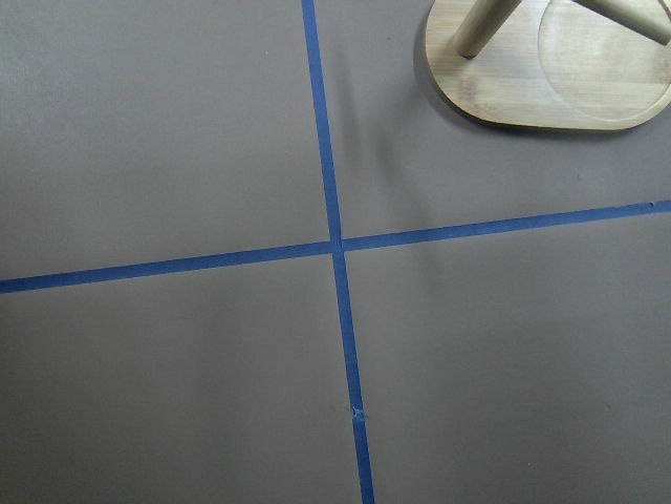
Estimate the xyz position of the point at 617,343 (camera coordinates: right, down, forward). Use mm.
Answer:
(231, 73, 401)

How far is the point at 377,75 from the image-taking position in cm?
39.2

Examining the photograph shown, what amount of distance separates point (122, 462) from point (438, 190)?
32.6cm

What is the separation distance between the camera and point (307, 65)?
38.9 centimetres

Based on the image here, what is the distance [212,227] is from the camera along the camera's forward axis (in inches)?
15.04

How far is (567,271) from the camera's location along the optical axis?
15.71 inches

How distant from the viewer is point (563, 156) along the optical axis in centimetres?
40.0

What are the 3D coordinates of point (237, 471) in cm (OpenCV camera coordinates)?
(-7.7, 16.9, 37.9)

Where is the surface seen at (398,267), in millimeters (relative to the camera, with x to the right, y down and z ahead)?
(50, 10, 390)

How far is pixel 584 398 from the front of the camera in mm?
398

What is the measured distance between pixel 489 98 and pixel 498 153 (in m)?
0.045

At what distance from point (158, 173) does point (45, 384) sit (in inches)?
7.20

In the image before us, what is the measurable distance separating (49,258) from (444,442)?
340 millimetres

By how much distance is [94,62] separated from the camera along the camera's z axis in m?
0.379

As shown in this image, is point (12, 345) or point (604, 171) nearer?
point (12, 345)

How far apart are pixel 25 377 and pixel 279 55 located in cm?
31.7

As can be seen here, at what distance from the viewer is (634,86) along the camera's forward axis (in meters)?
0.397

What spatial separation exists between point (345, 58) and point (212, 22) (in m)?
0.109

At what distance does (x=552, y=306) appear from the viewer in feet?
1.305
